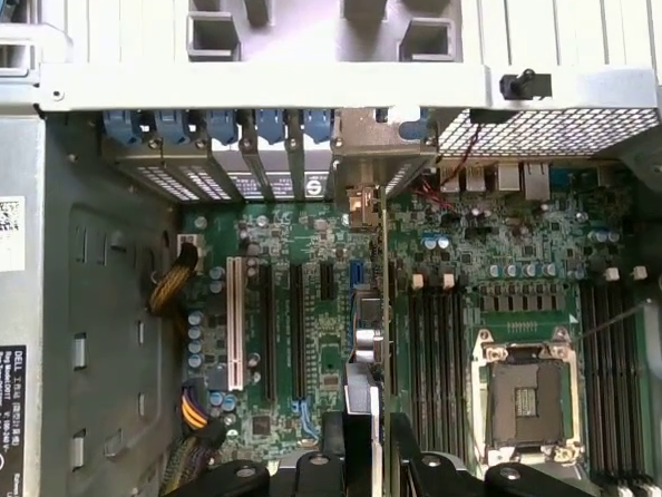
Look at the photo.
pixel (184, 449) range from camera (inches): 8.5
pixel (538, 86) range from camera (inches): 6.4
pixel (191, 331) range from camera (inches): 11.2
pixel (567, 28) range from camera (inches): 13.9
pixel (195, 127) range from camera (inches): 7.6
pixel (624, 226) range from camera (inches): 12.5
